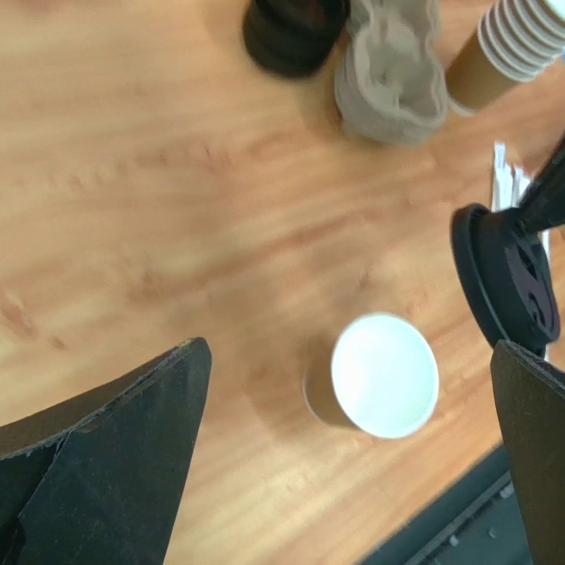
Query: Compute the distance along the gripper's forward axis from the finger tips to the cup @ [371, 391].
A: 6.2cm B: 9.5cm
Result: B: 9.5cm
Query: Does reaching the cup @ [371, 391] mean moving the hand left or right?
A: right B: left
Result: A: right
